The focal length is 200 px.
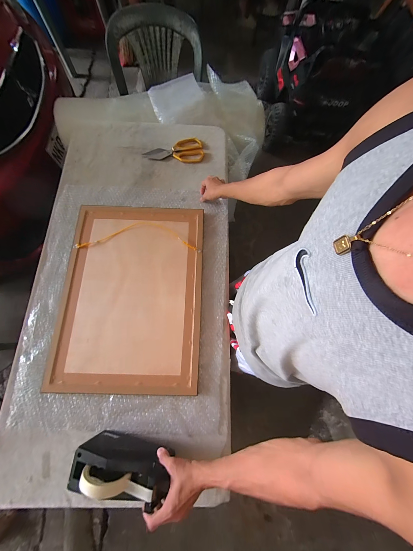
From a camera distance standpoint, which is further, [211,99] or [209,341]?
[211,99]

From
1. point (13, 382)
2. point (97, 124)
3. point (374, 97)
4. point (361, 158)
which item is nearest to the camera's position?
point (361, 158)

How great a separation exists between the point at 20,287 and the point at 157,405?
1450 millimetres

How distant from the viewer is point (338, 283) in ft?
0.591

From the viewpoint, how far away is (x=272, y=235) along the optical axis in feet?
4.821

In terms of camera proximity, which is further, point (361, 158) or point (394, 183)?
point (361, 158)

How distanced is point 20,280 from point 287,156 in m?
2.325

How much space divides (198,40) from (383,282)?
1.377 metres

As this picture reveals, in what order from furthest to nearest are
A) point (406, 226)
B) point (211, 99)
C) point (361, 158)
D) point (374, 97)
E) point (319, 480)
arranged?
point (374, 97)
point (211, 99)
point (319, 480)
point (361, 158)
point (406, 226)

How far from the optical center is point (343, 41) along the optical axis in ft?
3.630

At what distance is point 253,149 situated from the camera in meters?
0.918

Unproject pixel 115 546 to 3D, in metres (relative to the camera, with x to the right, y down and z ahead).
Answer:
(-0.477, 1.420, 1.031)

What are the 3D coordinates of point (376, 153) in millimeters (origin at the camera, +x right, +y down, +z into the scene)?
(154, -110, 178)

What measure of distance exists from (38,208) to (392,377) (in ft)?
4.678

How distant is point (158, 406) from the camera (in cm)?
53.3

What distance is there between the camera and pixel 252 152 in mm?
918

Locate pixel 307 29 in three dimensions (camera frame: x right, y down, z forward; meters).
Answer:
(0.732, -1.782, 1.429)

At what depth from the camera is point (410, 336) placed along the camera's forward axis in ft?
0.413

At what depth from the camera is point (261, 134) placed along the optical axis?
98.2 centimetres

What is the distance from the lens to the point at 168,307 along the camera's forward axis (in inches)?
23.83

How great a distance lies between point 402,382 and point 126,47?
9.235ft

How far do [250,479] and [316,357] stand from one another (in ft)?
0.927
